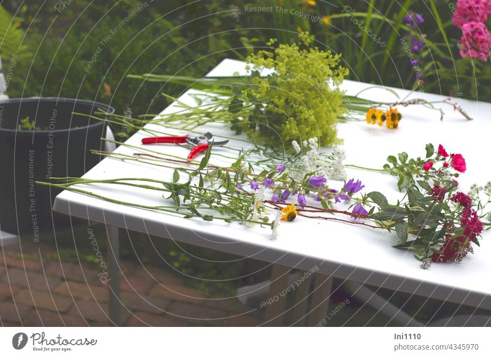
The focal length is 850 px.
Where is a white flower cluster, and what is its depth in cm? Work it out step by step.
Position in the image: (320, 161)
Opposite edges: (291, 145), (345, 172)
Size in the image = sqrt((345 - 291)^2 + (172 - 145)^2) = 60 px
True size ≈ 13.0 cm
Depth = focal length * true size / size in the image = 850 * 13.0 / 60 = 184.2 cm
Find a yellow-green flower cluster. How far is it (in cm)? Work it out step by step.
Position in the image: (293, 95)
Opposite edges: (255, 140), (329, 51)
Size in the image = sqrt((329 - 255)^2 + (140 - 51)^2) = 116 px
True size ≈ 26.8 cm
Depth = focal length * true size / size in the image = 850 * 26.8 / 116 = 196.4 cm
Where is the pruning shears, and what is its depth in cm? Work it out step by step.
Position in the image: (188, 140)
Opposite edges: (142, 139), (227, 142)
Size in the image = sqrt((227 - 142)^2 + (142 - 139)^2) = 85 px
True size ≈ 19.9 cm
Depth = focal length * true size / size in the image = 850 * 19.9 / 85 = 199.0 cm
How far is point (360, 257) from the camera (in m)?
1.612
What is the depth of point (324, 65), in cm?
195.4
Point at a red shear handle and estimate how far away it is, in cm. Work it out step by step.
Position in the image: (165, 139)
Opposite edges: (142, 140), (186, 138)
Size in the image = sqrt((186 - 142)^2 + (140 - 138)^2) = 44 px
True size ≈ 10.5 cm
Depth = focal length * true size / size in the image = 850 * 10.5 / 44 = 202.8 cm
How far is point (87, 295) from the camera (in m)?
2.726
